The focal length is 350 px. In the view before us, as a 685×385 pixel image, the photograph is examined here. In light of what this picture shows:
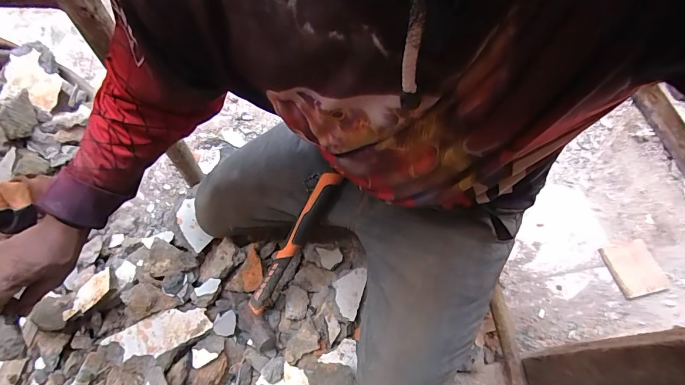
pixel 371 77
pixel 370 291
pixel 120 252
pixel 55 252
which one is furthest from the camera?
pixel 120 252

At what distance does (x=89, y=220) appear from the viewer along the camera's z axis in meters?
0.45

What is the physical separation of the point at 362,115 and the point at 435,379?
422mm

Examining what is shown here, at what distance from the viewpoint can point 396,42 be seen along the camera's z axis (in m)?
0.20

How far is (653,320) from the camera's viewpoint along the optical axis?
0.69 m

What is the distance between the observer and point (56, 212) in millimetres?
433

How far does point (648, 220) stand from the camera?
0.82m

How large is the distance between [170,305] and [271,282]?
186 mm

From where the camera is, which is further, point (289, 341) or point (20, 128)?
point (20, 128)

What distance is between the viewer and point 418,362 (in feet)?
1.62

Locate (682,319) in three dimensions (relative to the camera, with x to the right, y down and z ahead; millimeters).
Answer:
(654, 245, 678)

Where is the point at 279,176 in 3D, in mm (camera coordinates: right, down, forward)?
(-104, -27, 587)

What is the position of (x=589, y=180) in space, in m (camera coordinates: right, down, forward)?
(0.608, -0.030, 0.867)

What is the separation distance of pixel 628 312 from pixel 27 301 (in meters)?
1.01

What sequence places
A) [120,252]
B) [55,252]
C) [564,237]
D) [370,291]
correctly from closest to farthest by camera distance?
[55,252] → [370,291] → [120,252] → [564,237]

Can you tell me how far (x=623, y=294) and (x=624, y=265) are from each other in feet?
0.21

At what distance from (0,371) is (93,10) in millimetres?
624

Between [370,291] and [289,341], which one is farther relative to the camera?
[289,341]

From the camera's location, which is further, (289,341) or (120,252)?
(120,252)

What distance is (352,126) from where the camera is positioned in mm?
283

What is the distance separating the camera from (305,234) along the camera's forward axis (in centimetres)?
59.7

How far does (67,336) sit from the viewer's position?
0.60m

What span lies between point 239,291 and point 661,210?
98.4 centimetres
